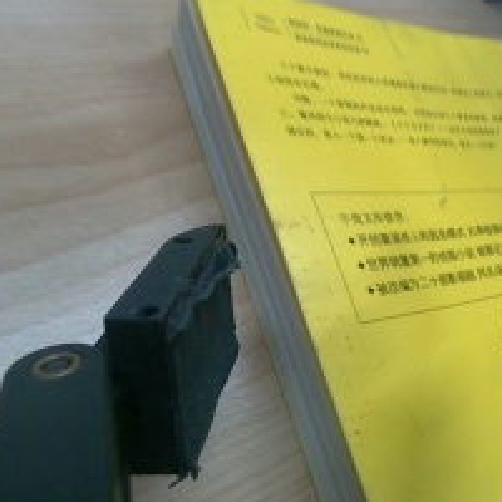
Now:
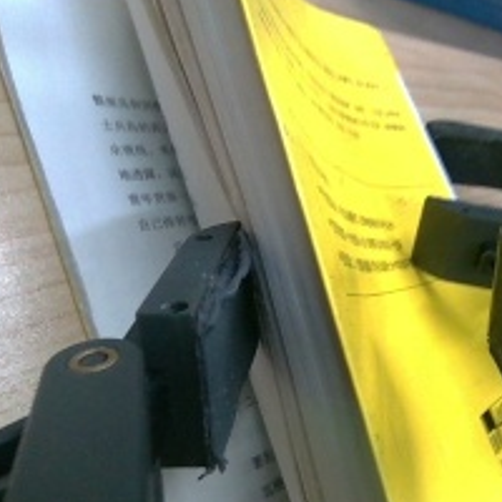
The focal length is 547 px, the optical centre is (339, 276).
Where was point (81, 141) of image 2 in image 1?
hidden
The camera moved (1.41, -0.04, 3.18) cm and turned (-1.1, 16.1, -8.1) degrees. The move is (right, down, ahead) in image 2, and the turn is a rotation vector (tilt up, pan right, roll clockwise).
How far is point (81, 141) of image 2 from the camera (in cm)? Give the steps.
Match in image 1: hidden, so can't triangulate
Estimated depth ≈ 12.5 cm
